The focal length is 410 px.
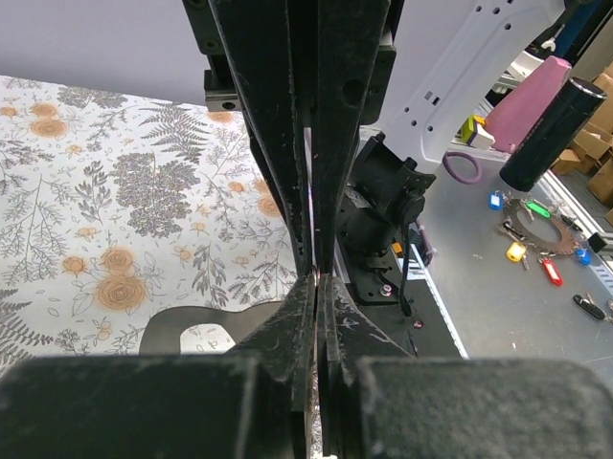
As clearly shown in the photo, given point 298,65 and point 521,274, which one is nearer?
point 298,65

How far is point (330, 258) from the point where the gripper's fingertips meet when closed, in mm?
12

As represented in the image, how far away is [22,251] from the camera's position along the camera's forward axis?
41.2 centimetres

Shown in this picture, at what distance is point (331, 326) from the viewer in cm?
9.4

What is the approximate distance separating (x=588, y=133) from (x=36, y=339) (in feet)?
12.148

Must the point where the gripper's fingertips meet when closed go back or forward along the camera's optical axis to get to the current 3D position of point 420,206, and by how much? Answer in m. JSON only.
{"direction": "forward", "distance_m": 0.290}

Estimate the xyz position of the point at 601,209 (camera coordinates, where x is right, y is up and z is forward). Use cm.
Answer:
(206.7, 13.8, 276.2)

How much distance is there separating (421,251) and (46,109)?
0.548 m

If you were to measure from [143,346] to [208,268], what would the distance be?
0.362 ft

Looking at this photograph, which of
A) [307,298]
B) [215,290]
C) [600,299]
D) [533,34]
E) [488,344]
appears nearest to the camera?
[307,298]

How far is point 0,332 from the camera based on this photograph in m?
0.354

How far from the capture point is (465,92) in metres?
0.390

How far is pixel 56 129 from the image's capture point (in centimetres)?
54.8

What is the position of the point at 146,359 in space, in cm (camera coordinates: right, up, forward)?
(-1.3, -1.1, 3.4)

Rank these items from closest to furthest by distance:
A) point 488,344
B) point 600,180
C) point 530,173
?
point 488,344, point 530,173, point 600,180

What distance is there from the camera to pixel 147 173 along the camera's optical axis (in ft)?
1.761

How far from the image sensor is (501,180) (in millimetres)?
790

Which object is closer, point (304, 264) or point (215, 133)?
point (304, 264)

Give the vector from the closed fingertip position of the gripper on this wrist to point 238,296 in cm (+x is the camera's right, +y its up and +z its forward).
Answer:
(-7.8, -5.2, 29.3)

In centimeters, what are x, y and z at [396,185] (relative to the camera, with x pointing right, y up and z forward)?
(9.4, 4.7, 42.9)

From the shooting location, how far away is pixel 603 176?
2.882 m

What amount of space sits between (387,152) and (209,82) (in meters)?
0.284

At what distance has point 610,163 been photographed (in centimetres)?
285.2

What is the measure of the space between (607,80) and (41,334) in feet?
12.909

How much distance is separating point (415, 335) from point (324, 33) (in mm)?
409

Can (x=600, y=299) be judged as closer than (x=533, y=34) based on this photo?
No

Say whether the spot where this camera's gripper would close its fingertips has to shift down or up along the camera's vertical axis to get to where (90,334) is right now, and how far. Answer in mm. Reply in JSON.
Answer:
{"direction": "down", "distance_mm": 73}
